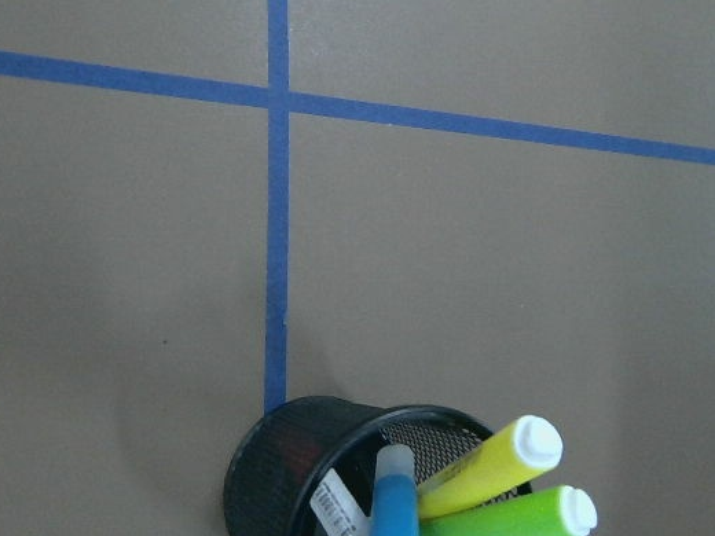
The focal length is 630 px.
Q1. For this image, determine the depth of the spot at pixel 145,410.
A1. 10.1 inches

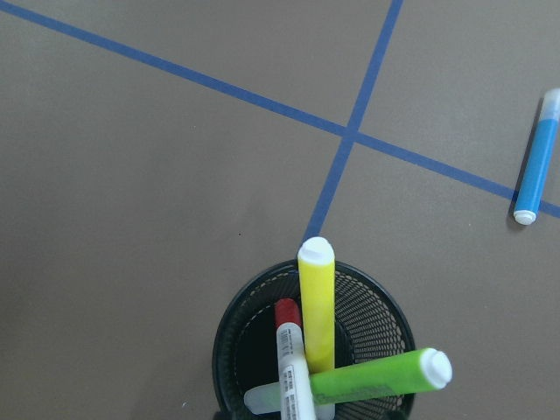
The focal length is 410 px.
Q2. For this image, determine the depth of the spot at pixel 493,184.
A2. 12.7 inches

